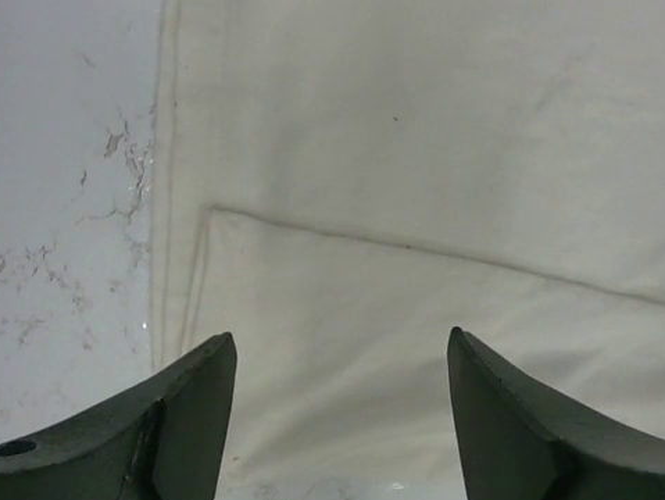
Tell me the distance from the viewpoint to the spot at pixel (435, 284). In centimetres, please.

29.3

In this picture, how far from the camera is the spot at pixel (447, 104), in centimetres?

28.0

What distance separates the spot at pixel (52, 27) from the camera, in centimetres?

25.7

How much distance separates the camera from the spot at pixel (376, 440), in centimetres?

30.3

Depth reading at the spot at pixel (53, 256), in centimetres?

27.1

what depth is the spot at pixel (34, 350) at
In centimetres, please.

27.6

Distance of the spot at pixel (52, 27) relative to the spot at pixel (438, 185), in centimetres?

19.9

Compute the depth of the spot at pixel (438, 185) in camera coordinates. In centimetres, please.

28.5

